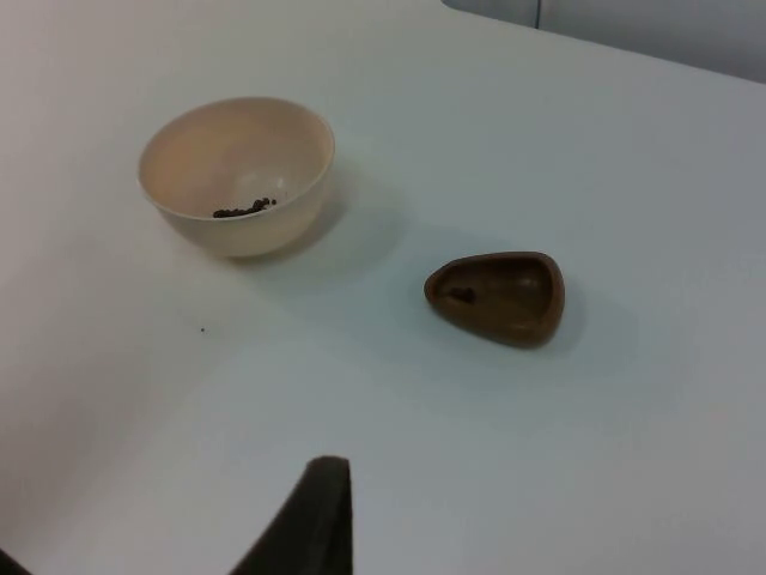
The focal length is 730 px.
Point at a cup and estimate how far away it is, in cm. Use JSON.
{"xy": [497, 296], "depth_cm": 51.4}
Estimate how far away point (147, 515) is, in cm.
42.9
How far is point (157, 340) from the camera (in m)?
0.518
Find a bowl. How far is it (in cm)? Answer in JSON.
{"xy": [237, 176], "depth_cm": 61.1}
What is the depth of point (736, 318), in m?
0.495
